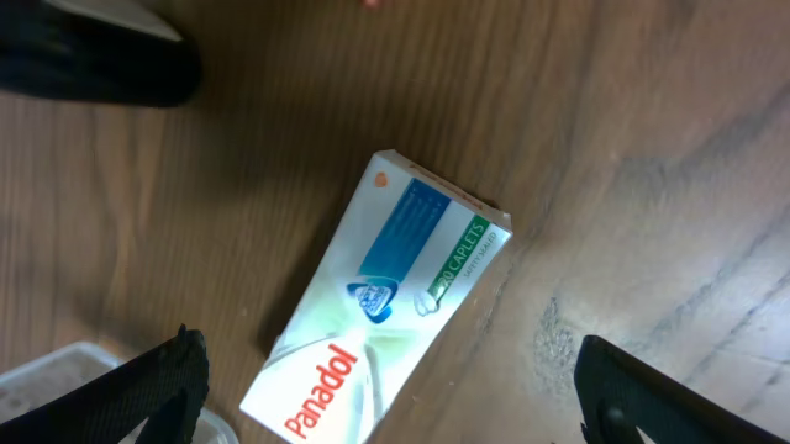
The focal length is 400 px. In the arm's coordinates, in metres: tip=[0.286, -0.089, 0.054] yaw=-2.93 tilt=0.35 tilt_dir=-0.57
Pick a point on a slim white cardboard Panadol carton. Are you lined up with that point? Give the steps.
Slim white cardboard Panadol carton: pixel (421, 236)
Where the gripper would land: (422, 303)
Gap right in the image ≈ -0.001 m
Gap up in the image ≈ 0.024 m
Image right, in the arm's axes = (cos(yaw), sin(yaw)) = (cos(-2.93), sin(-2.93)) = (-0.978, -0.210)
Image up, in the arm's axes = (-sin(yaw), cos(yaw)) = (0.210, -0.978)
Move = gap right × image right + gap up × image up = -0.001 × (-0.978, -0.210) + 0.024 × (0.210, -0.978) = (0.006, -0.023) m
New position = tip + move = (0.286, -0.089) + (0.006, -0.023) = (0.292, -0.112) m
Distance to move = √(0.006² + (-0.023)²) = 0.024 m
Lined up (within 0.02 m)? 0.024 ≥ 0.02, so no
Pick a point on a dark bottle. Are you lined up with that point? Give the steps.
Dark bottle: pixel (89, 49)
Where the gripper would land: (422, 303)
Gap right in the image ≈ -0.100 m
Gap up in the image ≈ 0.081 m
Image right, in the arm's axes = (cos(yaw), sin(yaw)) = (cos(-2.93), sin(-2.93)) = (-0.978, -0.210)
Image up, in the arm's axes = (-sin(yaw), cos(yaw)) = (0.210, -0.978)
Move = gap right × image right + gap up × image up = -0.100 × (-0.978, -0.210) + 0.081 × (0.210, -0.978) = (0.115, -0.058) m
New position = tip + move = (0.286, -0.089) + (0.115, -0.058) = (0.401, -0.147) m
Distance to move = √(0.115² + (-0.058)²) = 0.129 m
Lined up (within 0.02 m)? 0.129 ≥ 0.02, so no
